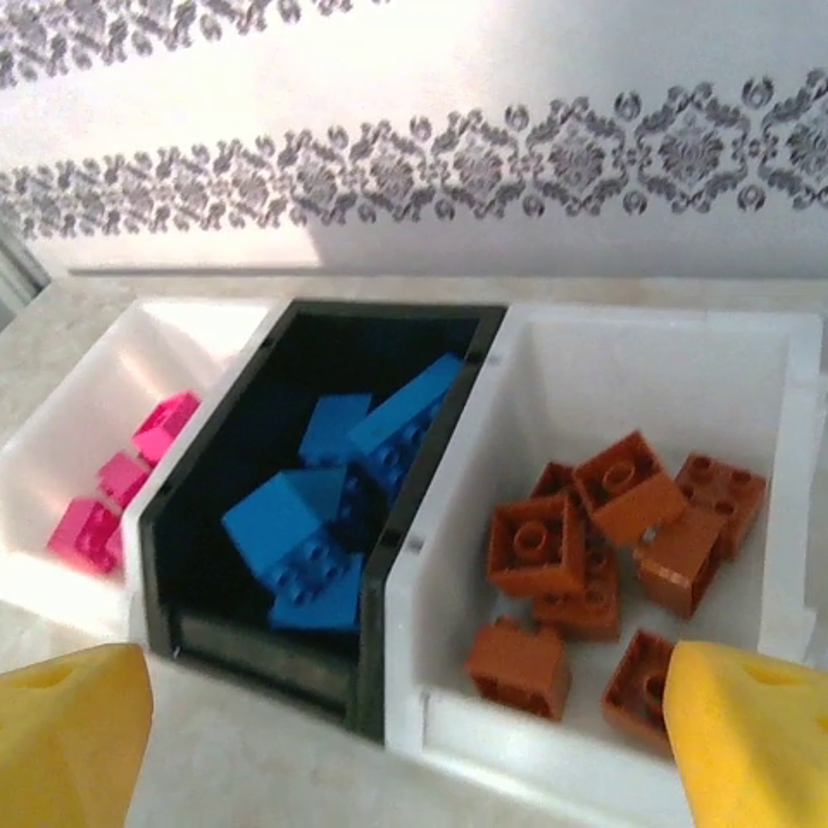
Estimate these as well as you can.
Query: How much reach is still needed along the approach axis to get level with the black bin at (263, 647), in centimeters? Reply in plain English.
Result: Along the tool axis, the black bin at (263, 647) sits beyond the tool tip by 13.2 centimeters.
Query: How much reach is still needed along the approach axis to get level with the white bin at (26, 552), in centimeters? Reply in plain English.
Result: Along the tool axis, the white bin at (26, 552) sits beyond the tool tip by 22.1 centimeters.
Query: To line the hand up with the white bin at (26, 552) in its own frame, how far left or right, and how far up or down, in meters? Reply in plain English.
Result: The alignment correction needed for the white bin at (26, 552) in the gripper frame is 0.199 meters left and 0.144 meters down.
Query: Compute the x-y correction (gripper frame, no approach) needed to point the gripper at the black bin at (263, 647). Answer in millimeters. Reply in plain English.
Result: To line the gripper up with the black bin at (263, 647) in its own frame, it should move 56 millimeters left and 123 millimeters down.
